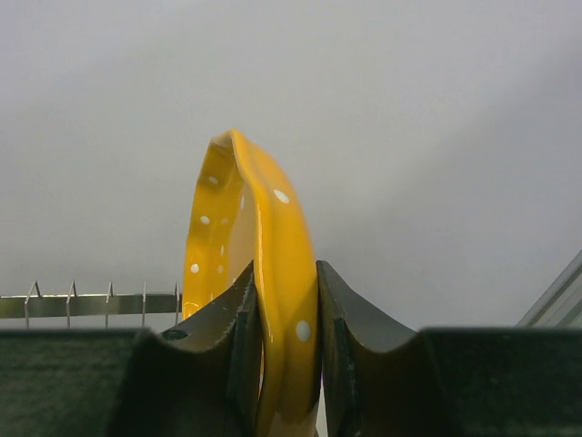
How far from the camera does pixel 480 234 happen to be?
35.3 cm

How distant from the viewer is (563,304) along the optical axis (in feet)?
1.16

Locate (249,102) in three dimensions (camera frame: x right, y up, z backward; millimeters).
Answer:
(-41, 110, -327)

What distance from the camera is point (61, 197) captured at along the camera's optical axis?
16.24 inches

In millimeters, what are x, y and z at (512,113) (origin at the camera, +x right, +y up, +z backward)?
(183, 92, -296)

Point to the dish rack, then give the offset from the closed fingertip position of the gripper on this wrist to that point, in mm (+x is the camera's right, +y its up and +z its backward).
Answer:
[91,300], offset (-186, -53, -178)

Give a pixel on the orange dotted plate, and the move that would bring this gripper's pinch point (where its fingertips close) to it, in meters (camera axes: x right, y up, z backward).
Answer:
[273, 218], offset (-0.005, 0.020, 0.033)

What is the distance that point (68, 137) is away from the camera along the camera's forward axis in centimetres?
37.2

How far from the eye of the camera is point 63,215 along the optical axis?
0.43 m

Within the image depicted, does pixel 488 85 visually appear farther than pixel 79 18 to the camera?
No

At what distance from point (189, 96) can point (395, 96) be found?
187 millimetres

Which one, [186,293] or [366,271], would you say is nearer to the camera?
[186,293]

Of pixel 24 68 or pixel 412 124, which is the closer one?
pixel 412 124

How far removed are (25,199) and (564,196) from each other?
0.58 metres

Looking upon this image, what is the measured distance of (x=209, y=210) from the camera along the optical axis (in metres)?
0.24

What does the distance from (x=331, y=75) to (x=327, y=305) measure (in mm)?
257

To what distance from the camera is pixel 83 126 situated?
36.3 cm

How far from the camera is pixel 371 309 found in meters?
0.09

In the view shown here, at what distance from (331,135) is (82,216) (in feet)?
1.02
